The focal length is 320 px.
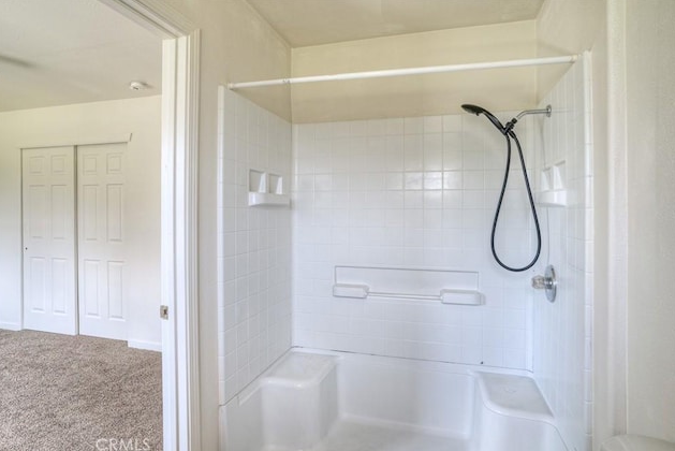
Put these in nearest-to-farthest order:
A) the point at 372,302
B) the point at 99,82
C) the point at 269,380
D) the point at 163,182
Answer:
the point at 163,182
the point at 269,380
the point at 372,302
the point at 99,82

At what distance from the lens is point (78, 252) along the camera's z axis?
3428 mm

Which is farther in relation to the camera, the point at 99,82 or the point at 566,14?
the point at 99,82

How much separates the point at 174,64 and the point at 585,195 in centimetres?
170

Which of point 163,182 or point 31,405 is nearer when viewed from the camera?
point 163,182

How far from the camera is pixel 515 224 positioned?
1.97m

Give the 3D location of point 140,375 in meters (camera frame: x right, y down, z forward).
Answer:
(-1.59, 1.20, 2.62)

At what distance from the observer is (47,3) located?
172 centimetres

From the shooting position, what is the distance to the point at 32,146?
349cm

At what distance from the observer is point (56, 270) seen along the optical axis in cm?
350

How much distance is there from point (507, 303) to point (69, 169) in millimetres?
4242

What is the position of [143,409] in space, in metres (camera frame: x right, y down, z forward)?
(-1.28, 1.21, 2.14)

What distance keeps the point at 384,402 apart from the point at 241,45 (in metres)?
2.29

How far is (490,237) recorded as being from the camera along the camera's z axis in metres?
1.98

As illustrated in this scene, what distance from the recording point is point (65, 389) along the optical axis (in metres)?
2.38

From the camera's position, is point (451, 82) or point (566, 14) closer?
point (566, 14)

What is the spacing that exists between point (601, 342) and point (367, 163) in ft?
5.01

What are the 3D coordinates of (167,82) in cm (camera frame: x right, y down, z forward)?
(-70, -59, 134)

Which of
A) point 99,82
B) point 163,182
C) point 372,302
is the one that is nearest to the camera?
point 163,182

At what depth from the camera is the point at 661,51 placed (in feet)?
2.93

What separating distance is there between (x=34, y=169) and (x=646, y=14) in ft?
16.2

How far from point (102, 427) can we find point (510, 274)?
264cm

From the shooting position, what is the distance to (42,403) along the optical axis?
7.23 feet
